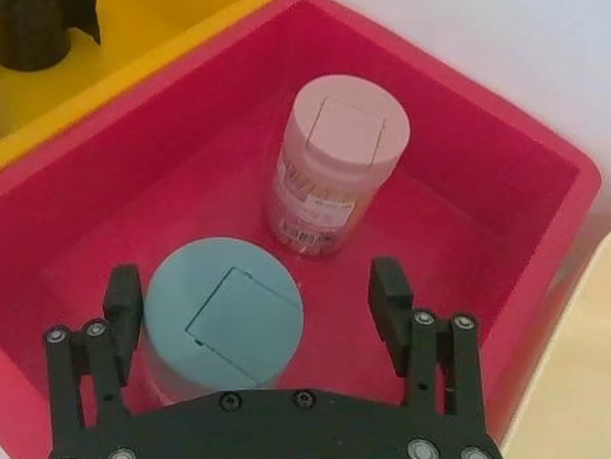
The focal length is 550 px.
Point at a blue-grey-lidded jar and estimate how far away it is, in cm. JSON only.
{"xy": [223, 302], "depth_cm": 16.2}
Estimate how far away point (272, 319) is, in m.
0.16
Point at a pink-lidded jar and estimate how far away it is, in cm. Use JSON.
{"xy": [347, 135], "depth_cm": 21.7}
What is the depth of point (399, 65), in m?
0.28
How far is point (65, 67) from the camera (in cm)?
33.0
